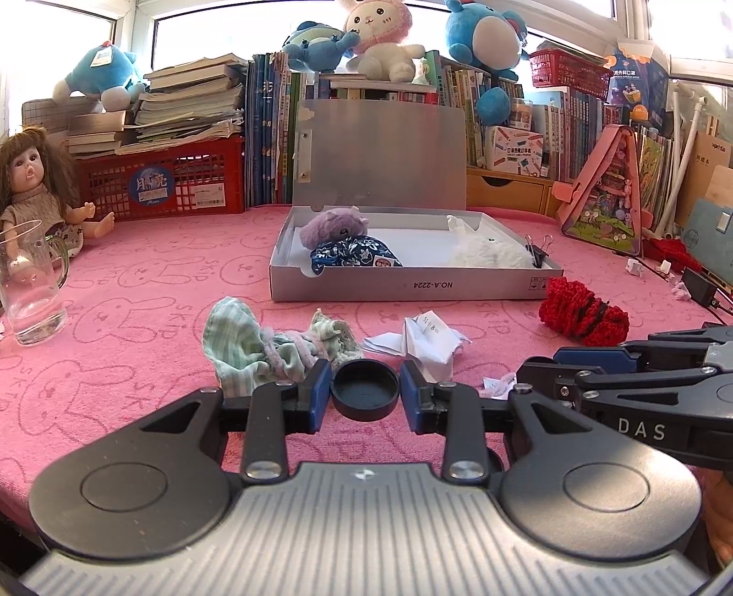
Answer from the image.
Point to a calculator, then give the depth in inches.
I can't spot any calculator.
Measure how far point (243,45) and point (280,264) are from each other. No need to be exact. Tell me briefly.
About 27 inches, straight-line.
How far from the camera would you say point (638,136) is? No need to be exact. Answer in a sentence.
The camera is 23 inches from point (638,136).
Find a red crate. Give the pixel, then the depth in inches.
(160,184), 21 inches
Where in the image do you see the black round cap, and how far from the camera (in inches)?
(365,389), 6 inches
